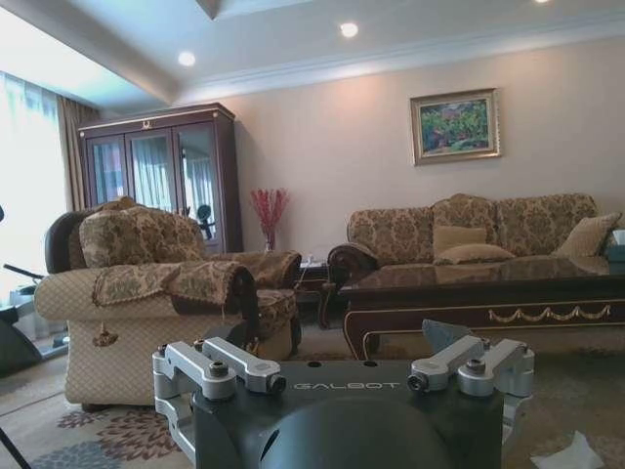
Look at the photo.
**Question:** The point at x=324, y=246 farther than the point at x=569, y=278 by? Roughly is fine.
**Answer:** Around 2.3 m deeper.

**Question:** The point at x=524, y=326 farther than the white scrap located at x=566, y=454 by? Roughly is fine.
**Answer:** Around 0.4 m deeper.

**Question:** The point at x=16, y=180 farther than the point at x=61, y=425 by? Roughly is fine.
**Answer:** Around 1.7 m deeper.

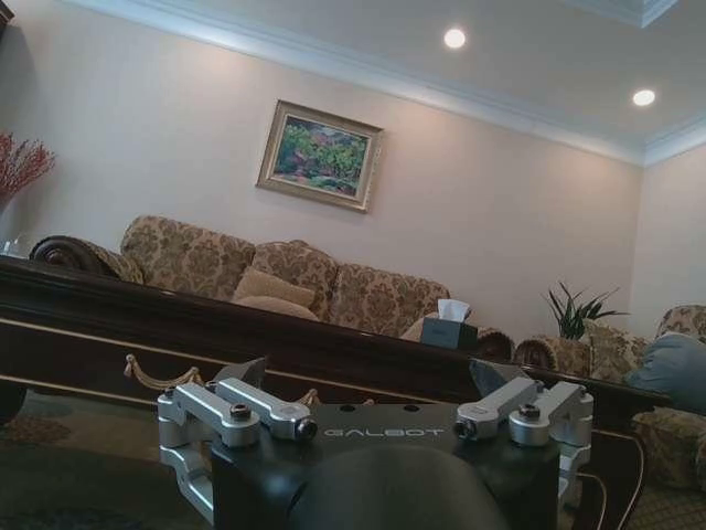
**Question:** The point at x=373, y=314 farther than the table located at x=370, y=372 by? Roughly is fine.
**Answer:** Around 1.8 m deeper.

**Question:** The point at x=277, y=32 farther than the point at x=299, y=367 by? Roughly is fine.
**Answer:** Around 2.3 m deeper.

